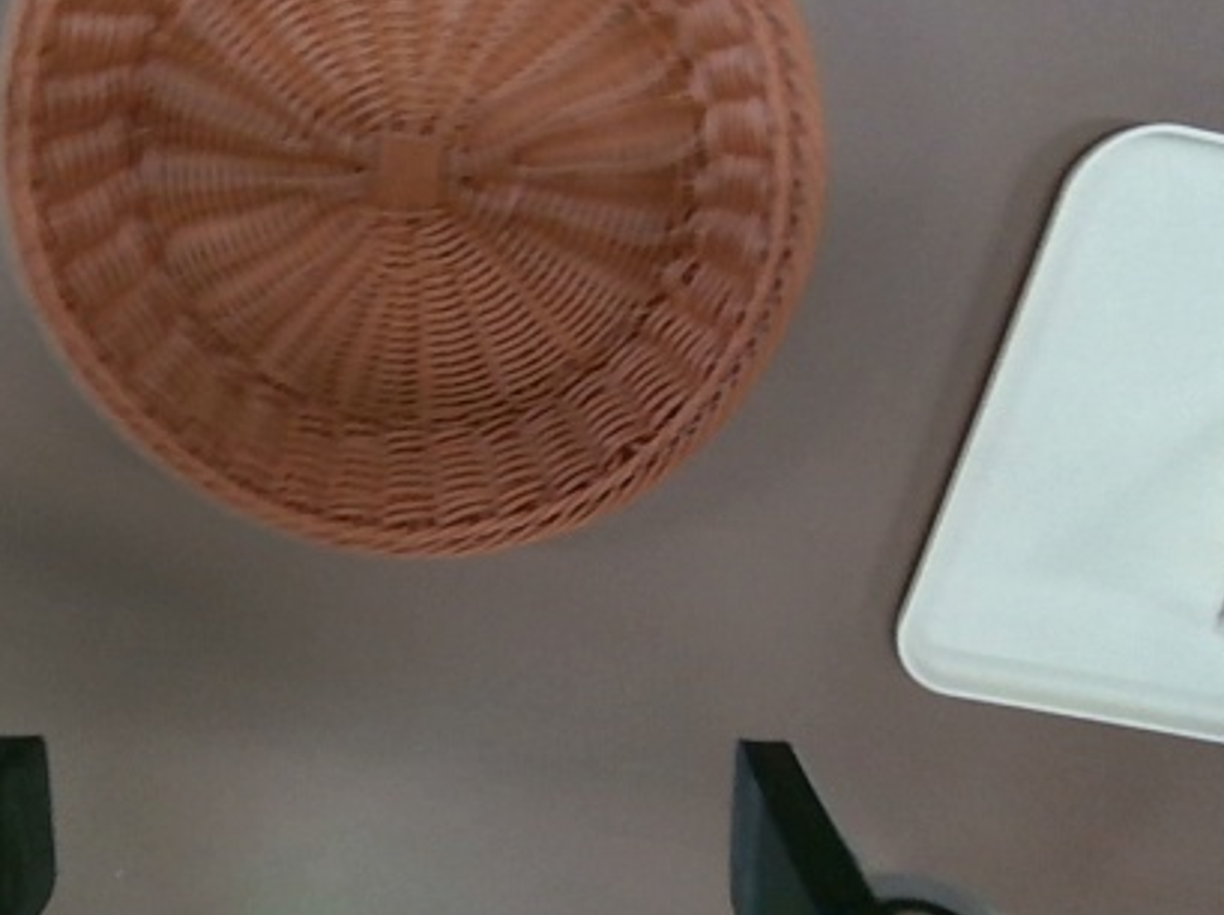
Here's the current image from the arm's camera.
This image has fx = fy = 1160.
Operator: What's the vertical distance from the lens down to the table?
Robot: 0.461 metres.
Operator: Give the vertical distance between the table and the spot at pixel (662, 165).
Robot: 0.015 metres.
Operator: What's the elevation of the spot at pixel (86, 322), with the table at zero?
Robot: 0.049 metres.
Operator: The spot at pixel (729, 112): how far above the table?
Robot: 0.035 metres.
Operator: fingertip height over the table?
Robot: 0.329 metres.
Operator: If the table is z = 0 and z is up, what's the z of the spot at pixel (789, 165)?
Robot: 0.060 metres.
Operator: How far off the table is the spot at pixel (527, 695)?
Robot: 0.000 metres.
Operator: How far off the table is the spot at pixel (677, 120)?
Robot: 0.016 metres.
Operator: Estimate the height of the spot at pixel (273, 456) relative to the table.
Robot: 0.036 metres.
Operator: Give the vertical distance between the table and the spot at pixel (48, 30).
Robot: 0.055 metres.
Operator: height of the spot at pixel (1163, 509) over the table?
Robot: 0.000 metres.
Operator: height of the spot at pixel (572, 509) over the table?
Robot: 0.052 metres.
